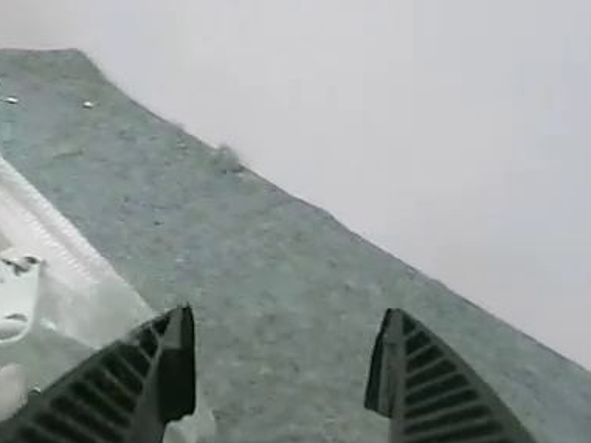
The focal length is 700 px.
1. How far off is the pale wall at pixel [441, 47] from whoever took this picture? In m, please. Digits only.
0.504
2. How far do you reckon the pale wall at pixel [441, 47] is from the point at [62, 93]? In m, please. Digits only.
0.371
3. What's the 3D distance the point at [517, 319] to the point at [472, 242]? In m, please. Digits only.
0.067
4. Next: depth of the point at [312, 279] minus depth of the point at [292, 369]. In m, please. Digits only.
0.076
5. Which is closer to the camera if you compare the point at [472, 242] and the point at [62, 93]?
point at [472, 242]
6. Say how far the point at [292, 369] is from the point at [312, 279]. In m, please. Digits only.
0.092
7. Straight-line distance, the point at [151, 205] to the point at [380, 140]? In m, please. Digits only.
0.190
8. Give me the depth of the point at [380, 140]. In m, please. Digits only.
0.563
